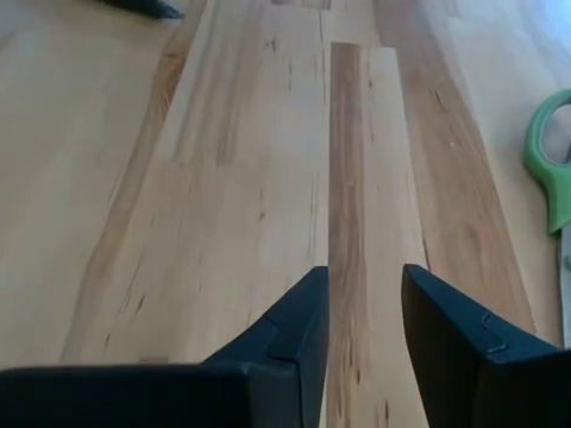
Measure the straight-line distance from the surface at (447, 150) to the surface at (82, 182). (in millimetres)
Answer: approximately 184mm
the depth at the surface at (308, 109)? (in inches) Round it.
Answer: approximately 9in
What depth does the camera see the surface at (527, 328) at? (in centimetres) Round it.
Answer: approximately 15cm
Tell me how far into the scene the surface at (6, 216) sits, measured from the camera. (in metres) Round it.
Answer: approximately 0.18m
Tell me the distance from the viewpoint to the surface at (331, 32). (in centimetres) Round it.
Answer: approximately 26cm
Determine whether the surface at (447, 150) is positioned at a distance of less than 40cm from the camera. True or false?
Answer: true
